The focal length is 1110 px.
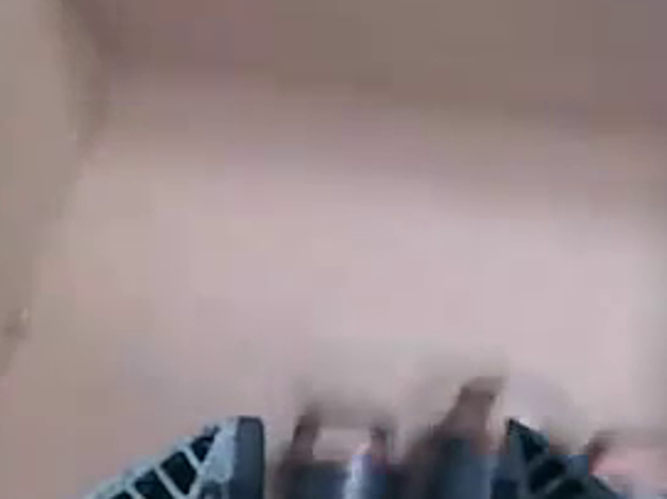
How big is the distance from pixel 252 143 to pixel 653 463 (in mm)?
95

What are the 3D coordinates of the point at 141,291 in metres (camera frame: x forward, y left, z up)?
(0.202, 0.035, -0.008)

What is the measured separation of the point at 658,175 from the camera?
191 millimetres

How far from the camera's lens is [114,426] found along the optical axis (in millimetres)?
193

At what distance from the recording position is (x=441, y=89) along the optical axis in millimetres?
191

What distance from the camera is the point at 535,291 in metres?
0.19

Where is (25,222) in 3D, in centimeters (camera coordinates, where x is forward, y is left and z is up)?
(20.1, 5.6, 0.5)

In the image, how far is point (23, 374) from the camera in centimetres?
20.0

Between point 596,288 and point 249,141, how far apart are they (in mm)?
70

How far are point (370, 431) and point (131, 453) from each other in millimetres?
46

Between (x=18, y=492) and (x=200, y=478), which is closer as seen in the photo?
(x=200, y=478)

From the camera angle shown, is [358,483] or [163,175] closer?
[358,483]

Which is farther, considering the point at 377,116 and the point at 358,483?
the point at 377,116

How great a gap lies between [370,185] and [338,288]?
0.068ft

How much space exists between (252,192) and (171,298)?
0.03m

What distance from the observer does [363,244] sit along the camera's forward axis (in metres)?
0.20

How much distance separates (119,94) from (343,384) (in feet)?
0.25

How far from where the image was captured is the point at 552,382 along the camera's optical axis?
7.15 inches

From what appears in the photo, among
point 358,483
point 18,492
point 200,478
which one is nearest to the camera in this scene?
point 200,478

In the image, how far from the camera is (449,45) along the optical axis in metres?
0.18

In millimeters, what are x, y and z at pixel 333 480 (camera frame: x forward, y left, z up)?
(164, 0, -35)

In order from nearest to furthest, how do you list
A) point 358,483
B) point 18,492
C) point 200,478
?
point 200,478, point 358,483, point 18,492

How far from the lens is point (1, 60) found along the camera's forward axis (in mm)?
187
